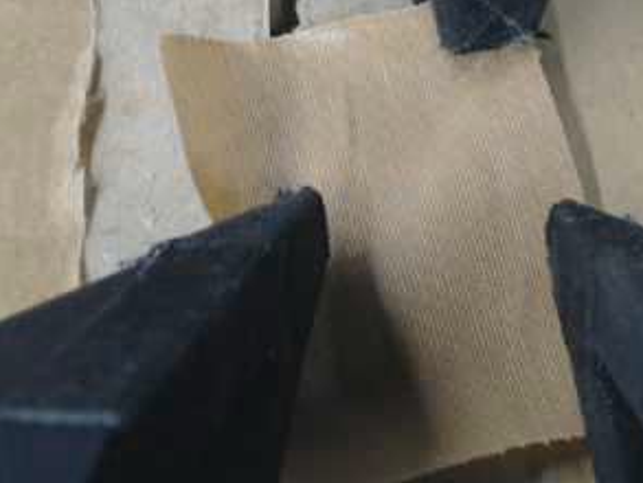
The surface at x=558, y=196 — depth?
Somewhere near 0.180 meters.
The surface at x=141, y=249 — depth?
Somewhere near 0.173 meters.
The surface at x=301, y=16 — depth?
Somewhere near 0.188 meters.
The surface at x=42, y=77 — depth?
Somewhere near 0.184 meters.
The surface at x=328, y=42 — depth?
Somewhere near 0.181 meters.
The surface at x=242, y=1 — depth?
Somewhere near 0.189 meters.
